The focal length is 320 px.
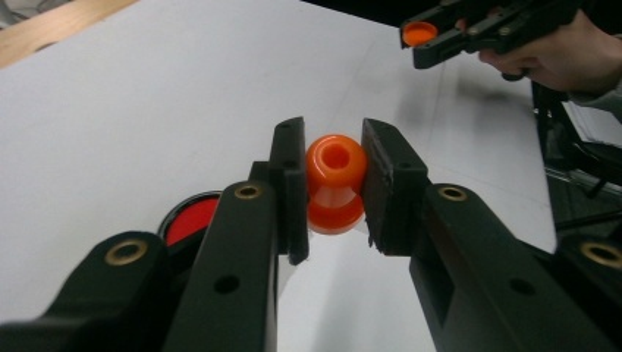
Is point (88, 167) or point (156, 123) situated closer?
point (88, 167)

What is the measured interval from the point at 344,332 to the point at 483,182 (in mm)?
179

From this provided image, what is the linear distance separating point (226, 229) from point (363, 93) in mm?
296

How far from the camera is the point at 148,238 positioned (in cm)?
6.2

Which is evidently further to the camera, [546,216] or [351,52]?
[351,52]

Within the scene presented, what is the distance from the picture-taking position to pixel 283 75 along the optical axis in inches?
13.28

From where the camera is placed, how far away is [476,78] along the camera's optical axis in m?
0.383

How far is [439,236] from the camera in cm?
6.8

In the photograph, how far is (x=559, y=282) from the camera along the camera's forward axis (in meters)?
0.062

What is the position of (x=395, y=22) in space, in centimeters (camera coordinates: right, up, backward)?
(13.3, 24.2, -50.0)

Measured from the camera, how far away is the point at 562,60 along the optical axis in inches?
10.57

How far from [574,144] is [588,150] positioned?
0.112 feet

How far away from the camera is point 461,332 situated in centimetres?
5.9

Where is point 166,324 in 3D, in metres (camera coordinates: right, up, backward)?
(-0.028, -0.029, -0.062)

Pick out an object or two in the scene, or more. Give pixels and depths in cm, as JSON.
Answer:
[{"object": "small orange knob", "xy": [336, 170], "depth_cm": 10.0}]

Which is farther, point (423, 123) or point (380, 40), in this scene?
point (380, 40)

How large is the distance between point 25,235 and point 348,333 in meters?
0.205

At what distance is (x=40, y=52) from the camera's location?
1.023ft
